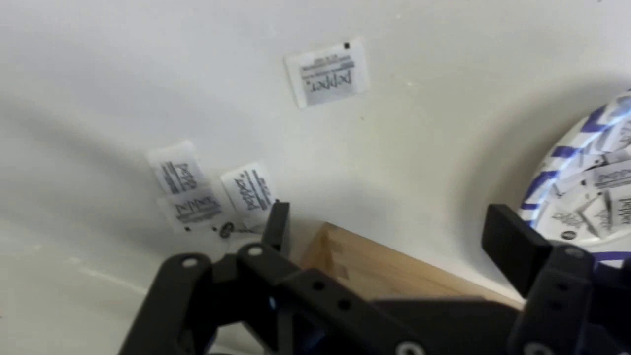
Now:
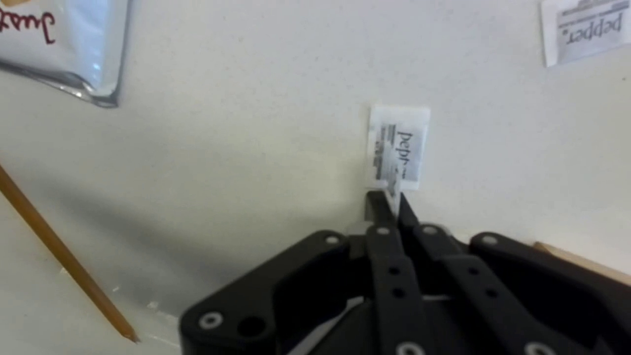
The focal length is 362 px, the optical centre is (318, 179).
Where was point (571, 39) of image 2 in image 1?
[313, 88]
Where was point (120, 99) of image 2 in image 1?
out of view
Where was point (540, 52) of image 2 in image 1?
[291, 96]
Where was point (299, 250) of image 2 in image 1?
on the gripper
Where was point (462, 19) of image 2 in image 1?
[224, 70]
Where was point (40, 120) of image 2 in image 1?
out of view
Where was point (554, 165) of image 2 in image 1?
[318, 180]
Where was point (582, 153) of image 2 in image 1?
[338, 171]
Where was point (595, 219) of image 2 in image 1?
[357, 219]
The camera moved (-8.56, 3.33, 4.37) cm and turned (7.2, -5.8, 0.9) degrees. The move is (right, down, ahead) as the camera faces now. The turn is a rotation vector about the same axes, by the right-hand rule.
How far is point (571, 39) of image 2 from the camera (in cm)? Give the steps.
Same point in image 1: (313, 88)
Lens distortion: small
Corrected for the turn = (313, 88) rotated by (-7.2, 5.8, -0.9) degrees = (348, 135)
Parallax in x = 348 - 571 = -223 px
Pixels from centre = 348 - 318 = 30 px
Depth = (focal length * move right - pixels from centre * move ahead) / parallax = (362 * (-8.56) - 30 * 4.37) / (-223) = (-3098.72 - 131.1) / (-223) = -3229.82 / (-223) = 14.5 cm
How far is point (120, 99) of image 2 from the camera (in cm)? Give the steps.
Same point in image 1: out of view, so can't triangulate
Estimated depth: about 15.4 cm
